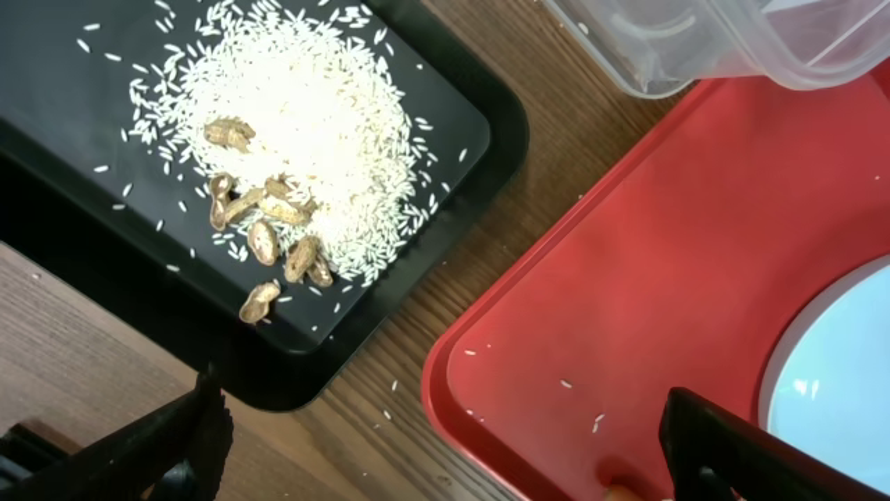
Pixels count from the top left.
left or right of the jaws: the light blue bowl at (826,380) Right.
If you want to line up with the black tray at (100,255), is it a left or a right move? Left.
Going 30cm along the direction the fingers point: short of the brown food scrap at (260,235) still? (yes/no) No.
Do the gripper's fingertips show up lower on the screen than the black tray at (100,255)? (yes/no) Yes.
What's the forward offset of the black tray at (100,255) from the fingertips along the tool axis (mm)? Approximately 122mm.
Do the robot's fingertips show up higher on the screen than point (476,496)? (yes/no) Yes.
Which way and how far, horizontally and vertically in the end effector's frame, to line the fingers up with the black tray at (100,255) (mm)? 166mm to the left, then 24mm down.
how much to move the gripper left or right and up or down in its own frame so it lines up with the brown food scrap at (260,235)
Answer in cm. 9.2cm to the left, then 2.0cm down.
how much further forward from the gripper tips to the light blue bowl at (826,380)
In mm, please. Approximately 137mm.
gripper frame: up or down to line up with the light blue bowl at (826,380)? Down.
